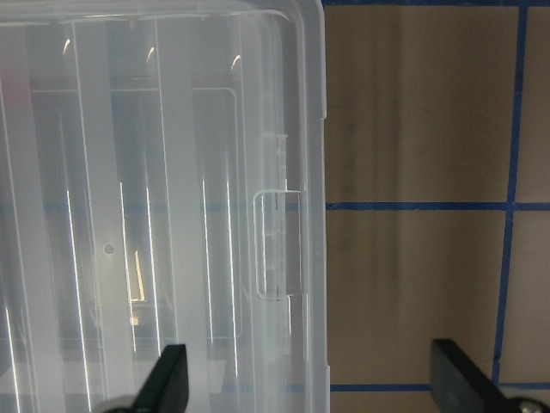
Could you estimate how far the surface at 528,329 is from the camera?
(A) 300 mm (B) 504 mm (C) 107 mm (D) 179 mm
B
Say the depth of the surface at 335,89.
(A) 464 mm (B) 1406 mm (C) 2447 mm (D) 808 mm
A
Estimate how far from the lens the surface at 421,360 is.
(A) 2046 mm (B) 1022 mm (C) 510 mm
C
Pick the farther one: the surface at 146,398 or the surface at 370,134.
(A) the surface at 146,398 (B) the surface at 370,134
B
